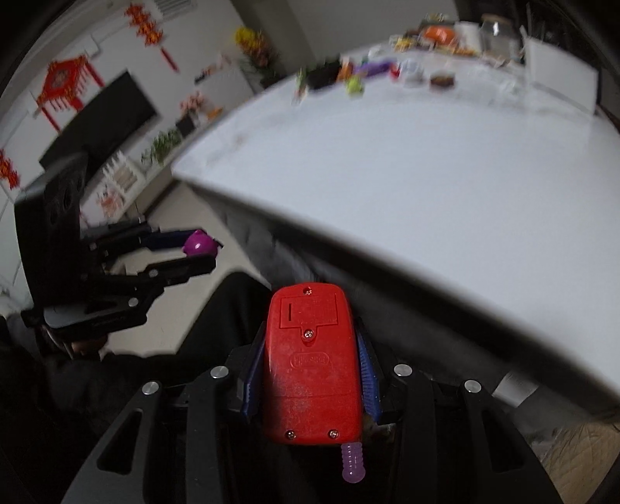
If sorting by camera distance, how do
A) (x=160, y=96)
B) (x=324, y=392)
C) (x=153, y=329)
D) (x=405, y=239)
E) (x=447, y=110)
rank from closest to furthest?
1. (x=324, y=392)
2. (x=405, y=239)
3. (x=447, y=110)
4. (x=153, y=329)
5. (x=160, y=96)

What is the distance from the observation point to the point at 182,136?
195.8 cm

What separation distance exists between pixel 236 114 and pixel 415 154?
1.416 ft

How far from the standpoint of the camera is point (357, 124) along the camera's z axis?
216 mm

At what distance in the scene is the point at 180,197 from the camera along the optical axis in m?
2.062

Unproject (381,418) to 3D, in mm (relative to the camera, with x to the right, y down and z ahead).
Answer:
(22, 46, 61)

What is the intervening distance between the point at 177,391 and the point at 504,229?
17.9 cm

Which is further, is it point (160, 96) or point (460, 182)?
point (160, 96)

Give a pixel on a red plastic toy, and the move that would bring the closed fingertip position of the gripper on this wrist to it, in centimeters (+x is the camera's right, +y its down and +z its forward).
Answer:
[310, 368], offset (-0.2, 0.1, -4.5)

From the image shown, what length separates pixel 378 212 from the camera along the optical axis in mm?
144

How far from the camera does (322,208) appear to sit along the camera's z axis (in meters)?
0.163

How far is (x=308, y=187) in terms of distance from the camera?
18.2 cm

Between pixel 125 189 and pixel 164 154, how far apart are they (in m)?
0.542

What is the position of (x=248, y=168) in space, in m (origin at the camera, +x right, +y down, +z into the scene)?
(-0.069, -0.111, 0.239)

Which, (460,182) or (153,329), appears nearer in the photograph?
(460,182)

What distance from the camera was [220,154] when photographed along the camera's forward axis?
0.302 m

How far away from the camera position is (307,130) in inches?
9.58

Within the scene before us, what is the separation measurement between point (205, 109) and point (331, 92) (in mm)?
2544
